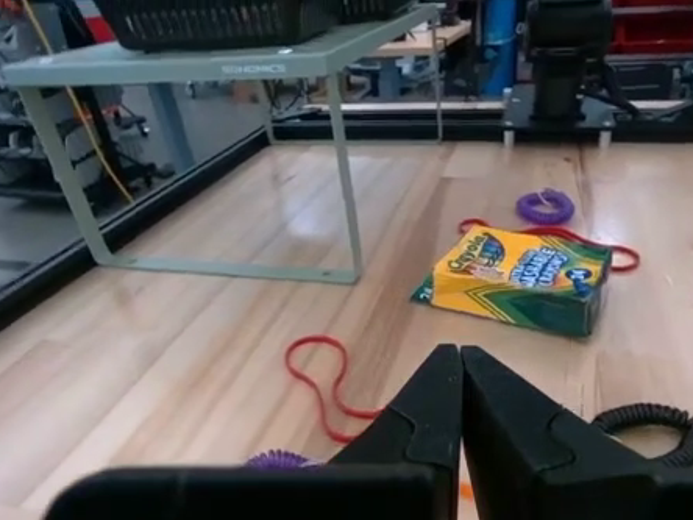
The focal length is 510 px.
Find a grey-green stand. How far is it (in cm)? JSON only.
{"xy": [100, 66], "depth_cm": 31.1}
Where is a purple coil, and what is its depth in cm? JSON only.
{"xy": [551, 199], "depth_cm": 44.0}
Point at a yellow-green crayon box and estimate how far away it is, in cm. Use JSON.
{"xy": [515, 278], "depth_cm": 30.8}
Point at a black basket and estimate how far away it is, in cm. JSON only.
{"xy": [158, 24], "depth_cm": 31.7}
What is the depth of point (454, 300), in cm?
31.8
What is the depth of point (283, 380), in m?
0.282
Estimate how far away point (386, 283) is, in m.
0.359
